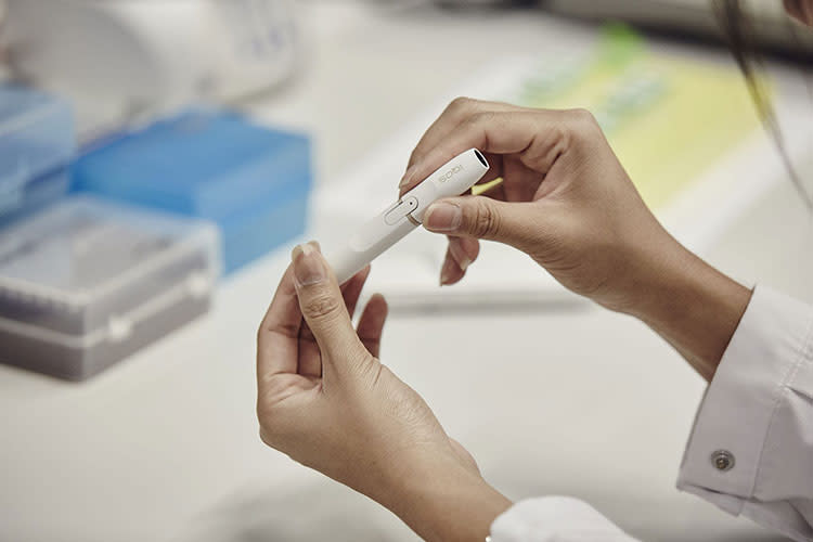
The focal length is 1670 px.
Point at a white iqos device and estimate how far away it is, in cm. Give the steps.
Position in the image: (407, 213)
Edges: (333, 270), (481, 154)
Apparent size = sqrt((481 - 333)^2 + (270 - 154)^2) = 188 px
Actual size: about 8.1 cm
Depth = focal length * actual size / apparent size = 1670 * 8.1 / 188 = 72.0 cm
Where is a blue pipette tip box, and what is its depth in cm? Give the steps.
Position in the image: (209, 176)
Edges: (84, 154), (307, 195)
Apparent size = sqrt((307 - 84)^2 + (195 - 154)^2) = 227 px
Actual size: about 13.0 cm
Depth = focal length * actual size / apparent size = 1670 * 13.0 / 227 = 95.6 cm
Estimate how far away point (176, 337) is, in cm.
88.8
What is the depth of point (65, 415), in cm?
81.5
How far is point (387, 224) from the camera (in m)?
0.72
